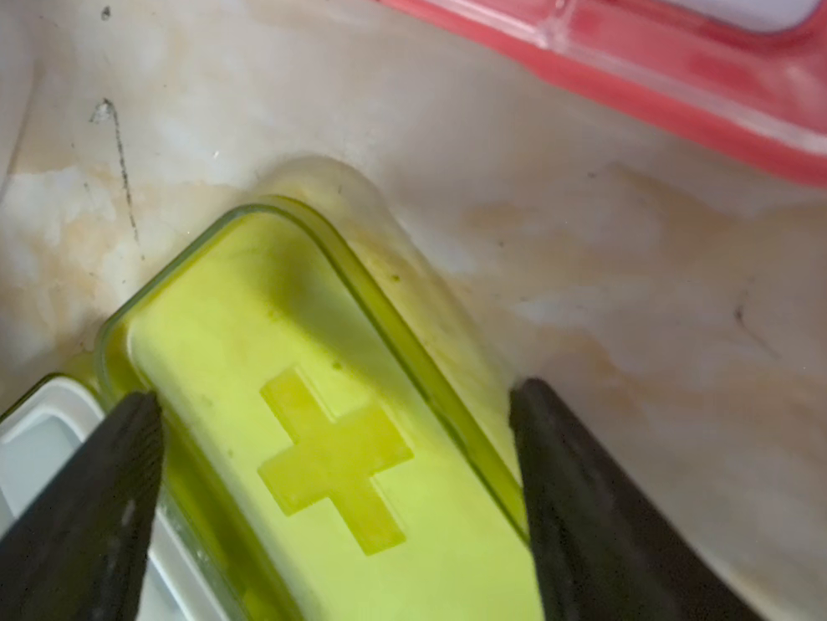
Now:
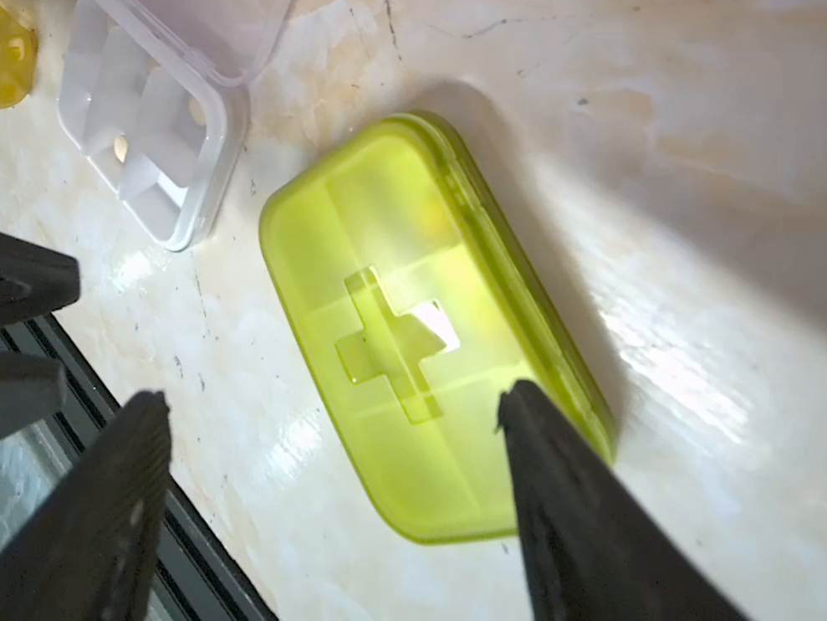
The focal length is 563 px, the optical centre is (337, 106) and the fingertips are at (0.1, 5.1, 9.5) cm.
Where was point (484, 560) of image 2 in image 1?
out of view
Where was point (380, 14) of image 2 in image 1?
[119, 200]
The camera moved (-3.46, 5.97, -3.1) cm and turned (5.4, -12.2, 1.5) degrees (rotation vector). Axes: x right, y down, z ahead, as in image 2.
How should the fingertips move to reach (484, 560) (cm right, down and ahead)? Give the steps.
Same point in image 1: out of view, so can't triangulate
Depth ≈ 16.7 cm
Right of the camera ≈ 4.4 cm
Down from the camera ≈ 12.6 cm
Offset = (right, down, depth) - fingertips = (4.4, 12.6, 16.7) - (0.1, 5.1, 9.5) = (4.3, 7.5, 7.2) cm
Between the fingers? no
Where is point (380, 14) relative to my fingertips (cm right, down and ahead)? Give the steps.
Same point in image 1: (119, 200)
Lens distortion: small
Without the rotation = (119, 200) rotated by (-5.4, 12.2, -1.5) degrees = (248, 253)
Disparity in y = 253 - 14 = 239 px
Pixels from centre = 253 - 106 = 147 px
Depth = (focal length · move down - pixels from centre · move ahead) / disparity = (563 · 5.97 - 147 · (-3.1)) / 239 = (3361.11 - (-455.7)) / 239 = 3816.81 / 239 = 16.0 cm
Right of the camera ≈ 1.2 cm
Down from the camera ≈ -2.4 cm
Offset = (right, down, depth) - fingertips = (1.2, -2.4, 16.0) - (0.1, 5.1, 9.5) = (1.1, -7.5, 6.5) cm
Between the fingers? no
